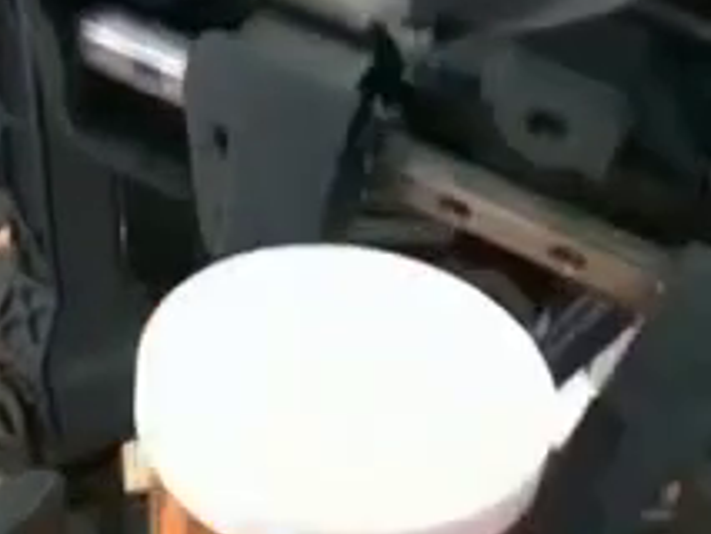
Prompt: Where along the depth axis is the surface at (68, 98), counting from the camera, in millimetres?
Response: 203

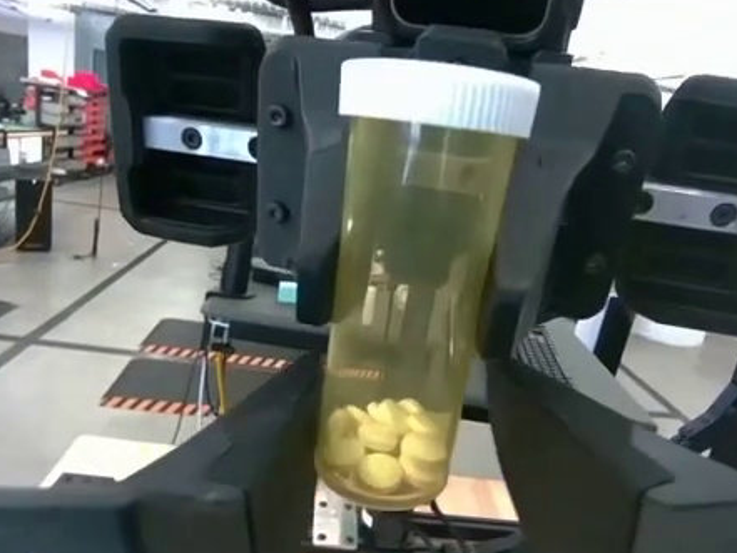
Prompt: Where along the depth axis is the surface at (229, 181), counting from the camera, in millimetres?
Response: 168

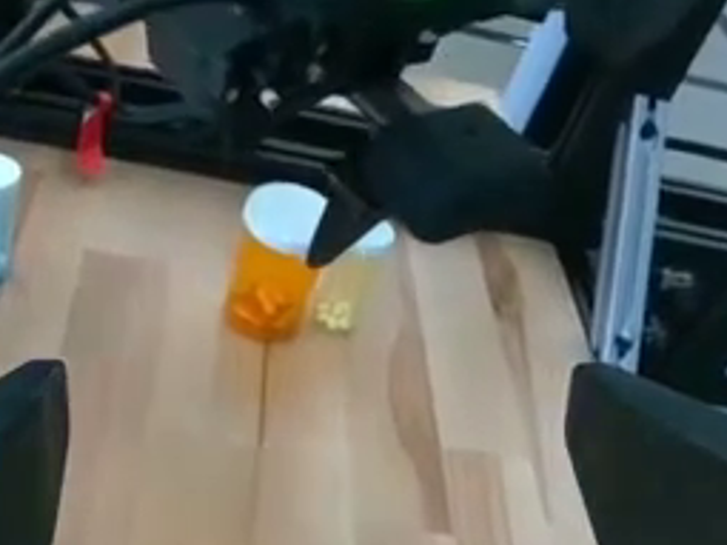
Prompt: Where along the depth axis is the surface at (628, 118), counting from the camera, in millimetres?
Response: 519

